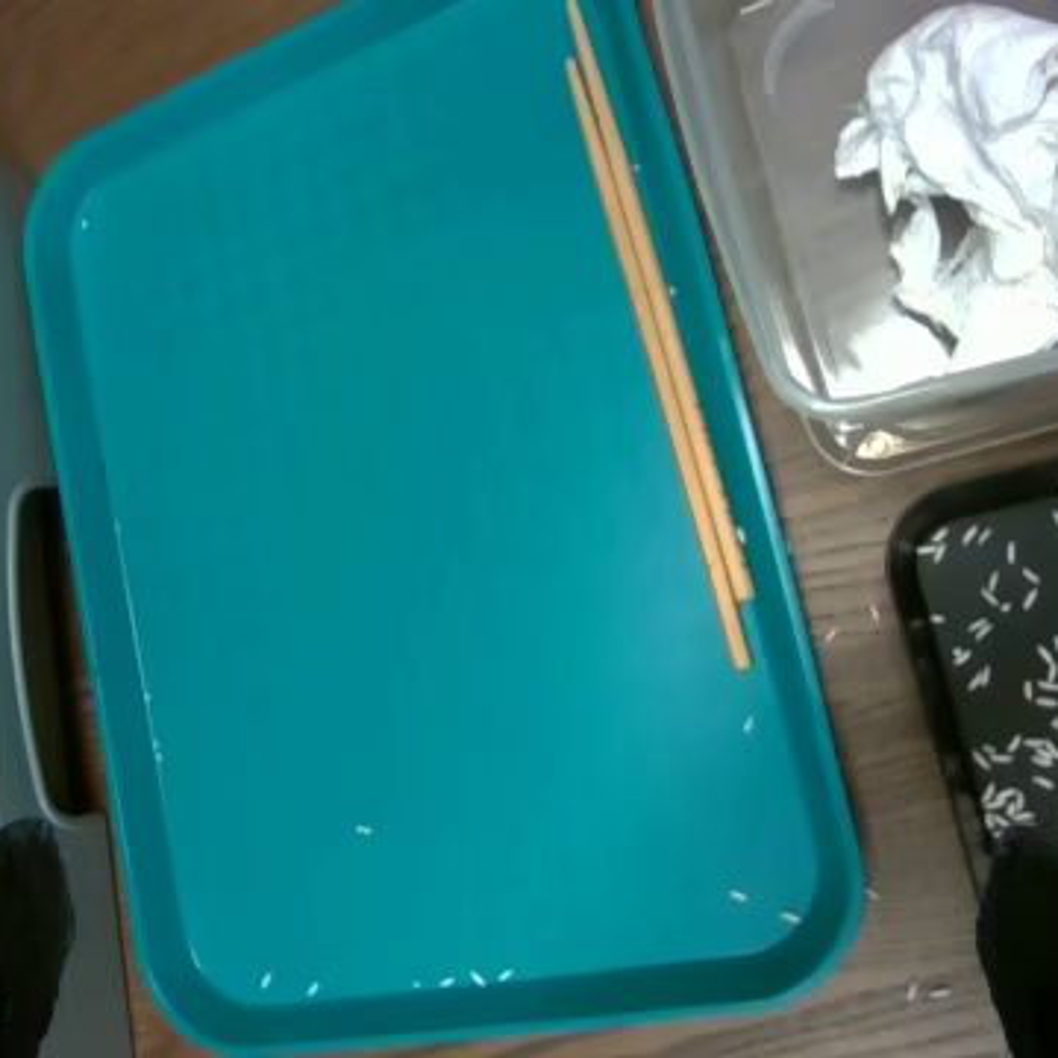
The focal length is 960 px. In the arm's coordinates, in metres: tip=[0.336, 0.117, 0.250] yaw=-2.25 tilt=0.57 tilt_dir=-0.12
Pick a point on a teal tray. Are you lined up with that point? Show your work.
Teal tray: pixel (486, 827)
Going straight down, the gripper lands at: (760, 657)
Gap right in the image ≈ -0.103 m
Gap up in the image ≈ -0.069 m
Image right, in the arm's axes = (cos(yaw), sin(yaw)) = (cos(-2.25), sin(-2.25)) = (-0.628, -0.778)
Image up, in the arm's axes = (-sin(yaw), cos(yaw)) = (0.778, -0.628)
Move = gap right × image right + gap up × image up = -0.103 × (-0.628, -0.778) + (-0.069) × (0.778, -0.628) = (0.011, 0.123) m
New position = tip + move = (0.336, 0.117) + (0.011, 0.123) = (0.347, 0.240) m
Length of the move = √(0.011² + 0.123²) = 0.123 m
Lined up (within 0.02 m)? 0.123 ≥ 0.02, so no
